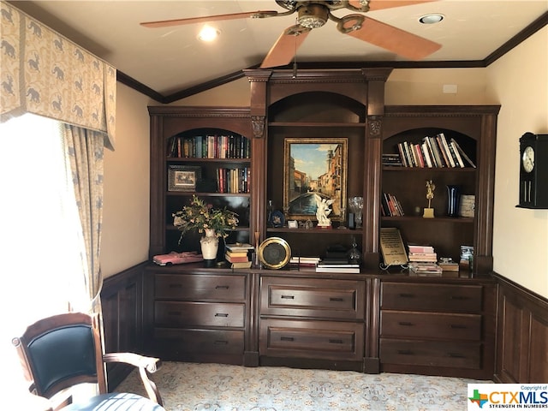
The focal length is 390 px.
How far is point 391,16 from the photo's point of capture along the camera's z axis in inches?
103

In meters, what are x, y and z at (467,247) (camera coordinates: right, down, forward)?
(1.74, 0.38, 3.47)

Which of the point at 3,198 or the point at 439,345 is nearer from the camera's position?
the point at 3,198

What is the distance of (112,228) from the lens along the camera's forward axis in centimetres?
291

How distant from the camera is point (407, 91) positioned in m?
3.60

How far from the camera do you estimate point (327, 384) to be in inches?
120

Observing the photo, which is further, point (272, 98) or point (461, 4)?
point (272, 98)

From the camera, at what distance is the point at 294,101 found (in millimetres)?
3707

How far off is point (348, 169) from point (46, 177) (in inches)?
98.1

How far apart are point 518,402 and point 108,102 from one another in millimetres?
3290

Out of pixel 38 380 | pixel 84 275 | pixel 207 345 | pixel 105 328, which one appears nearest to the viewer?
pixel 38 380

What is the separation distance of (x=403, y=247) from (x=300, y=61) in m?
1.97

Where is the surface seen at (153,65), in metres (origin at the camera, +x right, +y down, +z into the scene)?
(-0.95, -1.10, 3.04)

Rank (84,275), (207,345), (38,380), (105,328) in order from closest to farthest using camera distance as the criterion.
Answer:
(38,380) < (84,275) < (105,328) < (207,345)

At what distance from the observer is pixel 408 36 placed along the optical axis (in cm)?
162

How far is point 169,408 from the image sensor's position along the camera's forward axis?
2680 millimetres

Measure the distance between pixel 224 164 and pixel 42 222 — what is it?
1.90 metres

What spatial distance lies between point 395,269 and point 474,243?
0.69m

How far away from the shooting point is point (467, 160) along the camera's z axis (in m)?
3.30

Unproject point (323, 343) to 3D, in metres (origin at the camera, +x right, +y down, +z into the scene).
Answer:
(0.41, 1.16, 3.23)

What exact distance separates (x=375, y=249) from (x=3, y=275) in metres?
2.62

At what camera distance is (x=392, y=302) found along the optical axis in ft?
10.5
